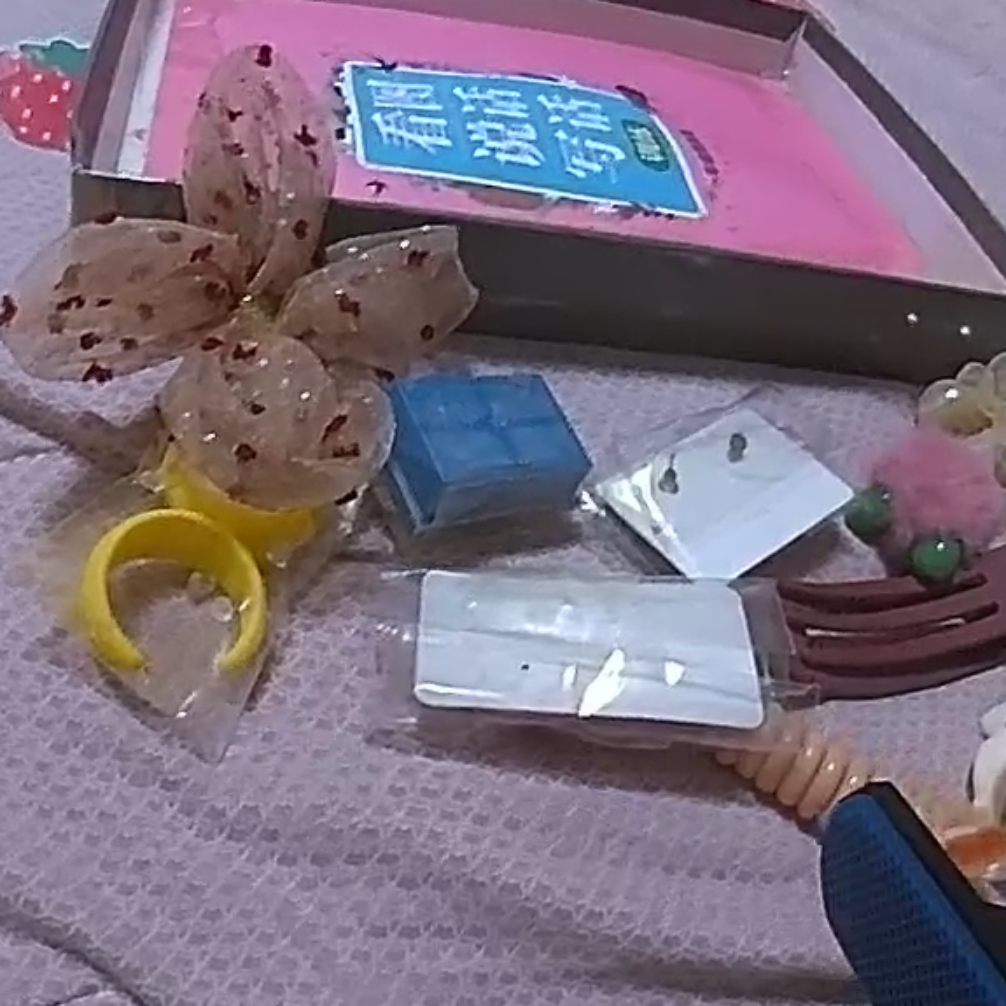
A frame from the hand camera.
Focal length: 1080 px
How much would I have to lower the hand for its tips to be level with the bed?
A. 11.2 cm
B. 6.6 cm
B
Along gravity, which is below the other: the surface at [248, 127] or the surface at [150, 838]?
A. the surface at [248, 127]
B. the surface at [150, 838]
B
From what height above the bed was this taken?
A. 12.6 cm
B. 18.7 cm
B
